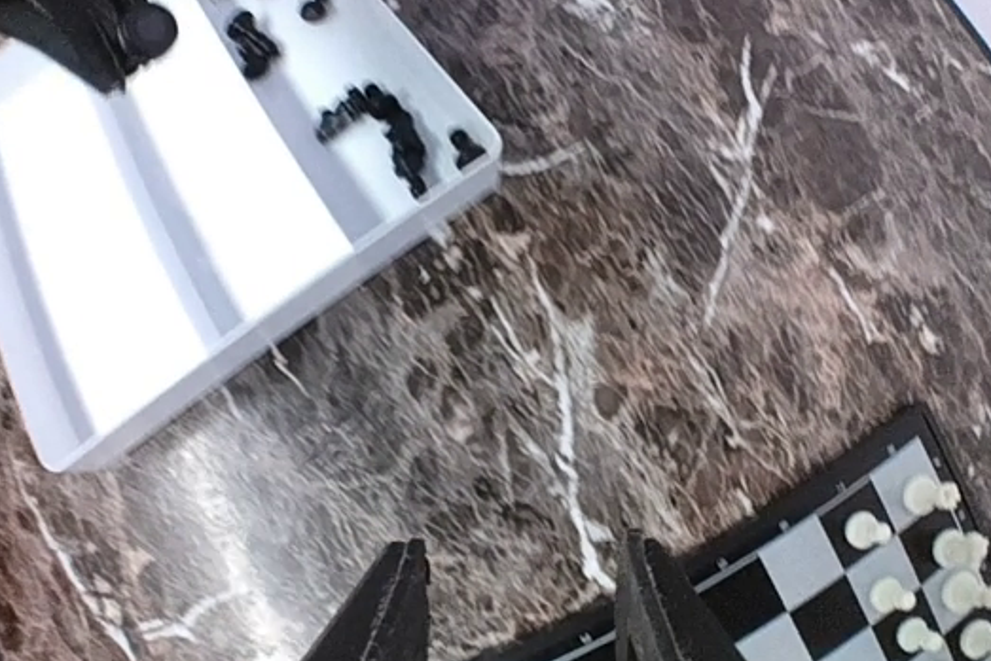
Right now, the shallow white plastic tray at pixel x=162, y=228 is 29.0 cm from the gripper tips.
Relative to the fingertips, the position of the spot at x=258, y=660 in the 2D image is lower.
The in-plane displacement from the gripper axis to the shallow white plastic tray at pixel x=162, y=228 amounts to 18.9 cm left and 3.9 cm down.
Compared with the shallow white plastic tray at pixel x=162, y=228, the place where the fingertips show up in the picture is lower.
